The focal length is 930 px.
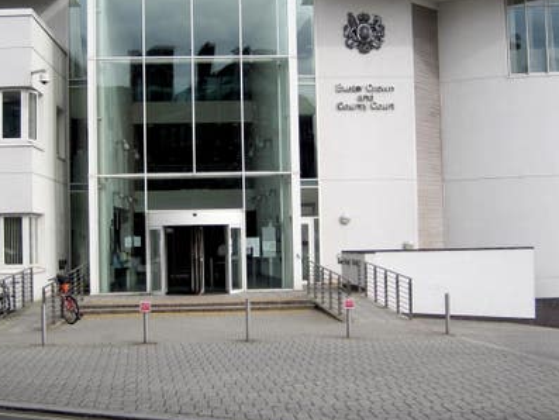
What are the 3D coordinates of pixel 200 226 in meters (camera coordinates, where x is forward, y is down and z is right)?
(28.30, 0.49, -2.41)

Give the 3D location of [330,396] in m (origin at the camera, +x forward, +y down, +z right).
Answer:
(12.22, 2.44, 0.66)

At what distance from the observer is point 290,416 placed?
10928mm

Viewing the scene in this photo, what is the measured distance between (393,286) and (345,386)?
1333cm

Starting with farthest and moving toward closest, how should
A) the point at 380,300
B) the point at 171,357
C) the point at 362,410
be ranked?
the point at 380,300 → the point at 171,357 → the point at 362,410

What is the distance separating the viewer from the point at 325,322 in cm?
2227

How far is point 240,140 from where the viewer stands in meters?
29.1

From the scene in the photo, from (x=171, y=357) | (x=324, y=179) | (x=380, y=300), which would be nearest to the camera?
(x=171, y=357)

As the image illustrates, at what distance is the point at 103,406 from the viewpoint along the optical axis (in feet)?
38.3

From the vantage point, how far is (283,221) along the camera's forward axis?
2915 centimetres

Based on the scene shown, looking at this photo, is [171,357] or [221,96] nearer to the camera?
[171,357]

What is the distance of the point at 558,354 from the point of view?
56.2 feet

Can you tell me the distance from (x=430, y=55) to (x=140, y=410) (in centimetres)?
2414

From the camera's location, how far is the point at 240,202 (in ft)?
94.9

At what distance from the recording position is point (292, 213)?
29.0 meters

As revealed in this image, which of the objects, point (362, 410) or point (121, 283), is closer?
point (362, 410)

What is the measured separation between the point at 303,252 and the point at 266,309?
629cm

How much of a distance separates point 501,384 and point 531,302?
1537cm

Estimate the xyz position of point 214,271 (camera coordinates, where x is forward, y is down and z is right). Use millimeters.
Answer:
(28569, 1886, -1999)

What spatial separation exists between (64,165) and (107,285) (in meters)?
4.84

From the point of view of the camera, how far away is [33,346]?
60.5ft

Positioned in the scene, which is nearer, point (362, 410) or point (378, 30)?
point (362, 410)

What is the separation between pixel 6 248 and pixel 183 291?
216 inches
